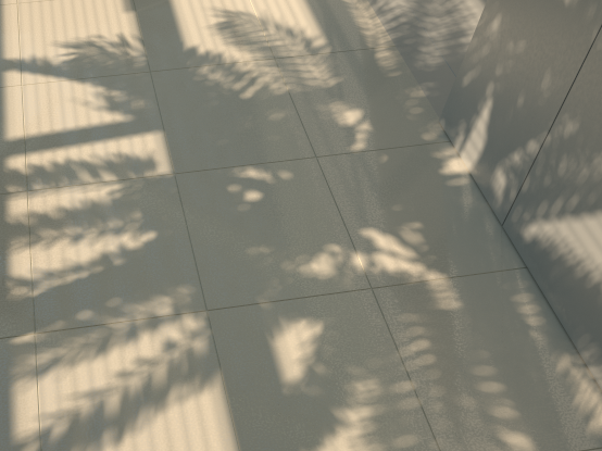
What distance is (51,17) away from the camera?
6.77 m

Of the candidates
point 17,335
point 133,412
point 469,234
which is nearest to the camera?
point 133,412

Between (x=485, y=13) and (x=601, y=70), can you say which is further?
(x=485, y=13)

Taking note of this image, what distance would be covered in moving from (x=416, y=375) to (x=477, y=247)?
0.98 meters

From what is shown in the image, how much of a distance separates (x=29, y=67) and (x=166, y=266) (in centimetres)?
221

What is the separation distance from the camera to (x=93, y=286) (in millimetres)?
4633

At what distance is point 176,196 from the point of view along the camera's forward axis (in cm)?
522

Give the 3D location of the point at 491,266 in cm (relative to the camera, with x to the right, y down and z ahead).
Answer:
(95, 21, 485)

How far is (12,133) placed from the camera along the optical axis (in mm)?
5653

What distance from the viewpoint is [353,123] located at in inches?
230

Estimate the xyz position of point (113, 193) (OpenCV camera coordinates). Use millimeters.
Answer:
(-1033, -172, 5220)

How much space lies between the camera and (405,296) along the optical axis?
4.66 m

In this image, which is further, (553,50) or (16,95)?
(16,95)

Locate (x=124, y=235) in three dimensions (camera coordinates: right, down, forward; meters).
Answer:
(-0.93, 0.05, 4.95)

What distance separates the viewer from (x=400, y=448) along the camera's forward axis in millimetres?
3924

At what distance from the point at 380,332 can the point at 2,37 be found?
12.0 feet

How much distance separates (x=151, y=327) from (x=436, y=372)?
1.34 m

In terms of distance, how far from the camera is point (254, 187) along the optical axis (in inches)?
209

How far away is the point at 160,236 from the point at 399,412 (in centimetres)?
164

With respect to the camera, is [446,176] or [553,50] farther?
[446,176]

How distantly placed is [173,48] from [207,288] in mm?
2387

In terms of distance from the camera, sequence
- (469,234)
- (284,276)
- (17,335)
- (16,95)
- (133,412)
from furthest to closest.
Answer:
(16,95), (469,234), (284,276), (17,335), (133,412)

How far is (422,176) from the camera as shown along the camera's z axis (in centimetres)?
543
